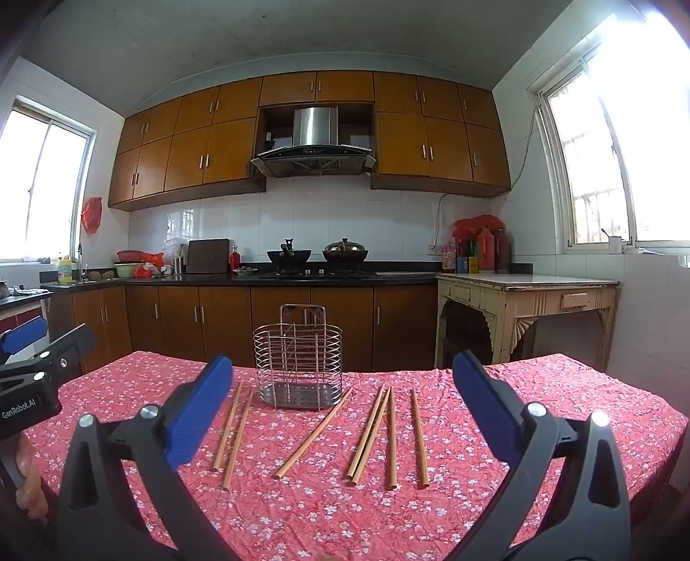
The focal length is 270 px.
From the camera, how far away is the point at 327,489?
0.218 meters

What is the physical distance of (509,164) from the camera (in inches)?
64.77

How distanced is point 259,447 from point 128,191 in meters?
2.456

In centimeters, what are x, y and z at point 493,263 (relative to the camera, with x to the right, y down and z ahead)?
(108.0, -12.8, 169.0)

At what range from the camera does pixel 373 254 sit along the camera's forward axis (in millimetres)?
2052

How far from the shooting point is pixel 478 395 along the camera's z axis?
85 mm

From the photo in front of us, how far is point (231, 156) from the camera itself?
5.384 ft

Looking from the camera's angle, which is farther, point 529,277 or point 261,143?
point 261,143

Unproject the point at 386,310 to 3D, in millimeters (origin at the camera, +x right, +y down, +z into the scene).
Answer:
(246, 168, 1526)

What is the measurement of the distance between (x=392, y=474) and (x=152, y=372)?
52.0 cm

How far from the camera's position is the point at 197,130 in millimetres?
1620

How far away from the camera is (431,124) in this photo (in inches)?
64.32

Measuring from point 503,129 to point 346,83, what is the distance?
4.289 feet

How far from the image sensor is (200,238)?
203.6cm

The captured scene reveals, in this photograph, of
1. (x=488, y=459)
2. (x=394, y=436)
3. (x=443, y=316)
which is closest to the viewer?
(x=488, y=459)

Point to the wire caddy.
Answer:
(298, 367)

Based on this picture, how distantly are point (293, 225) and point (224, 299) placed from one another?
2.733 feet

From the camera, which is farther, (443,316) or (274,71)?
(274,71)
